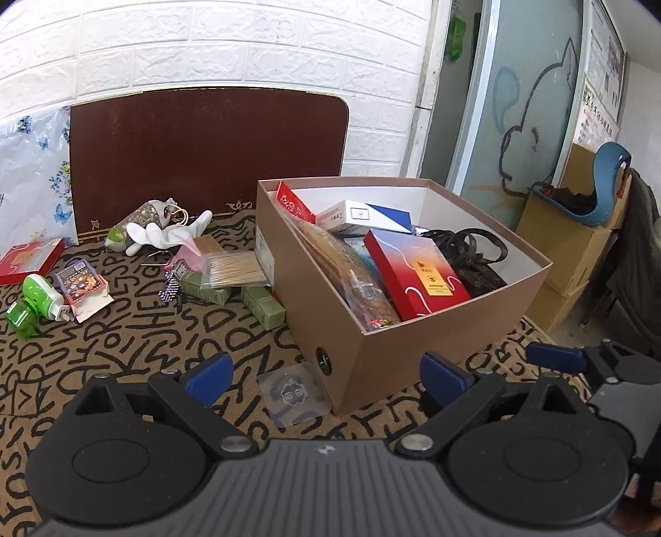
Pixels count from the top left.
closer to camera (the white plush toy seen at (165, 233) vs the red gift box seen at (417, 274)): The red gift box.
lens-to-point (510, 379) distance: 30 centimetres.
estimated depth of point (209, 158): 45 centimetres.
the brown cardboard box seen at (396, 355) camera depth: 22 centimetres.
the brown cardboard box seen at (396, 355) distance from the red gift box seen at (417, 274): 11 centimetres.
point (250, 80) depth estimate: 44 centimetres.
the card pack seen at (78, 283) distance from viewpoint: 31 centimetres.
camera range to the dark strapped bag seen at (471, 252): 34 centimetres.
